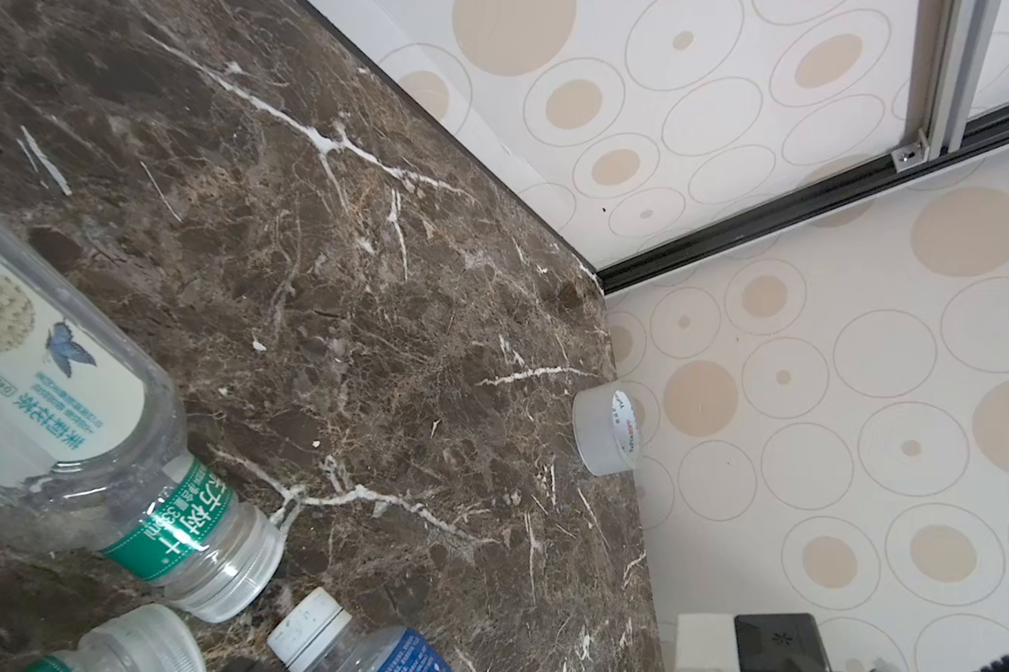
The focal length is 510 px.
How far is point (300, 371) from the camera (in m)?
0.284
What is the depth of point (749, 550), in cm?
67.5
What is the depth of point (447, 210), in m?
0.450
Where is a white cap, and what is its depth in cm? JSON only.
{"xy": [318, 620], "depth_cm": 22.8}
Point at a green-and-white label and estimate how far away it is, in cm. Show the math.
Position in the image: (182, 522)
Edges: (154, 508), (196, 550)
Size in pixels = sqrt((196 - 154)^2 + (550 - 508)^2) = 59 px
Real size: about 1.9 cm
Depth = focal length * real size / size in pixels = 510 * 1.9 / 59 = 16.4 cm
